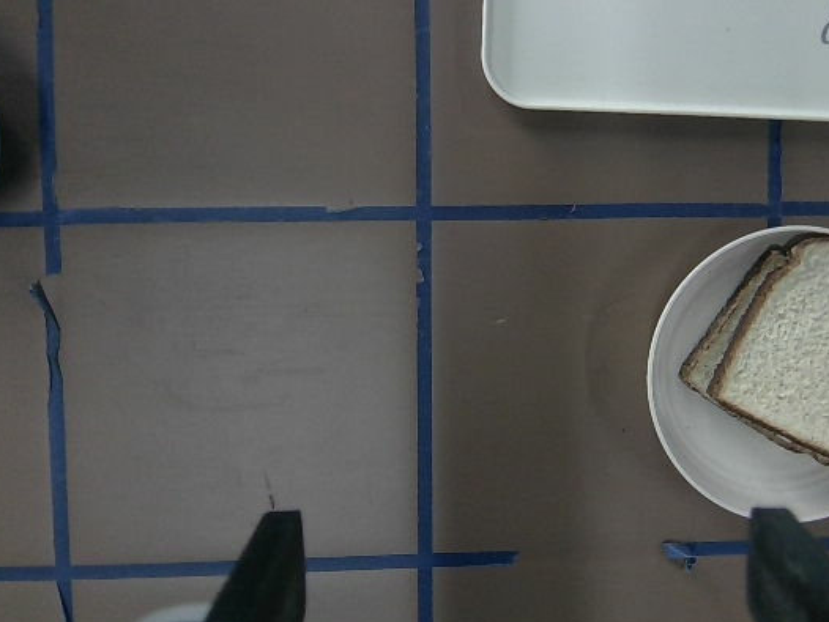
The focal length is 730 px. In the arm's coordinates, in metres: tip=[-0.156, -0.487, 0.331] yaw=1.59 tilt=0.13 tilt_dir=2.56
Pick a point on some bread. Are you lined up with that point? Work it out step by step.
Bread: pixel (810, 351)
Spot straight below the gripper: (450, 349)
Error right in the image ≈ 0.232 m
Error up in the image ≈ -0.003 m
Image right, in the arm's axes = (cos(yaw), sin(yaw)) = (cos(1.59), sin(1.59)) = (-0.019, 1.000)
Image up, in the arm's axes = (-sin(yaw), cos(yaw)) = (-1.000, -0.019)
Move = error right × image right + error up × image up = 0.232 × (-0.019, 1.000) + (-0.003) × (-1.000, -0.019) = (-0.001, 0.232) m
New position = tip + move = (-0.156, -0.487) + (-0.001, 0.232) = (-0.157, -0.255) m
Length of the move = √((-0.001)² + 0.232²) = 0.232 m
Lined up (within 0.02 m)? 0.232 ≥ 0.02, so no
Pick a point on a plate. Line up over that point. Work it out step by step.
Plate: pixel (727, 460)
Spot straight below the gripper: (450, 349)
Error right in the image ≈ 0.189 m
Error up in the image ≈ -0.081 m
Image right, in the arm's axes = (cos(yaw), sin(yaw)) = (cos(1.59), sin(1.59)) = (-0.019, 1.000)
Image up, in the arm's axes = (-sin(yaw), cos(yaw)) = (-1.000, -0.019)
Move = error right × image right + error up × image up = 0.189 × (-0.019, 1.000) + (-0.081) × (-1.000, -0.019) = (0.077, 0.191) m
New position = tip + move = (-0.156, -0.487) + (0.077, 0.191) = (-0.079, -0.296) m
Length of the move = √(0.077² + 0.191²) = 0.206 m
Already lined up (within 0.02 m)? 0.206 ≥ 0.02, so no
